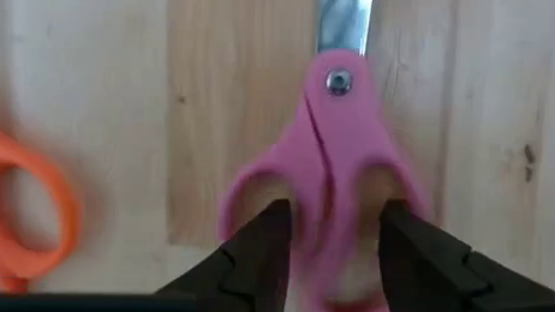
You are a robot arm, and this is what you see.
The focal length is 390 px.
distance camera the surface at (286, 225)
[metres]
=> 0.091 m
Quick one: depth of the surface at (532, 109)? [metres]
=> 0.103 m
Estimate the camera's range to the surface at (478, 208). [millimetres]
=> 108 mm
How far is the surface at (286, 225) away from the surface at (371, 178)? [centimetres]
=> 3.0 cm
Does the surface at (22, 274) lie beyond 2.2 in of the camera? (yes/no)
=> yes
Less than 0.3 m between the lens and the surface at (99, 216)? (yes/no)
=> yes
